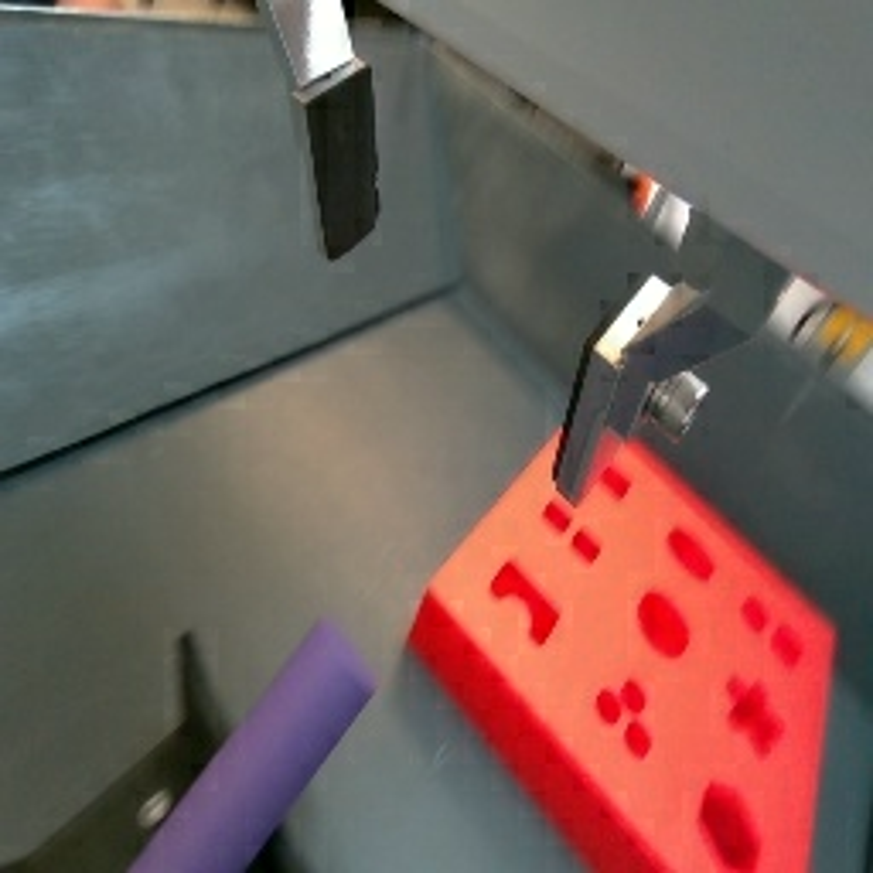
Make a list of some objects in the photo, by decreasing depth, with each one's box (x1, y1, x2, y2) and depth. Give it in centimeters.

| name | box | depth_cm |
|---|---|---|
| red block with holes | [413, 440, 835, 873] | 32.7 |
| purple cylinder | [130, 621, 375, 873] | 19.4 |

